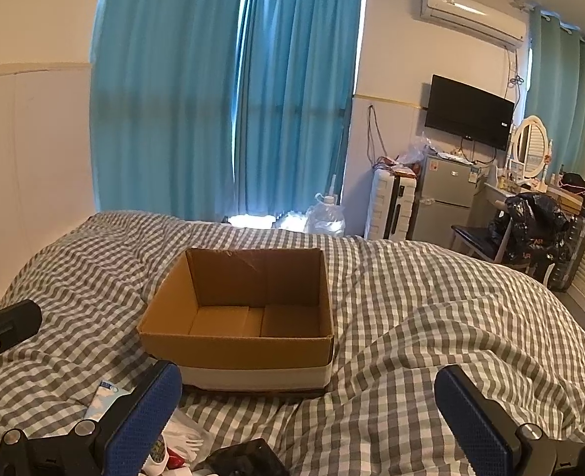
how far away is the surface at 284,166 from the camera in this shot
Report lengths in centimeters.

About 249.5 cm from the camera.

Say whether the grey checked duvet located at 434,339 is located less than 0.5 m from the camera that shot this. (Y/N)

Y

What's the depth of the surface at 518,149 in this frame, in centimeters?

189.8 cm, roughly.

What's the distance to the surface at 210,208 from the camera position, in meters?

Depth: 2.149 m.

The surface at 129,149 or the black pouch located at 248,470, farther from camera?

That would be the surface at 129,149.

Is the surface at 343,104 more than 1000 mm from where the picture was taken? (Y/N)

Y

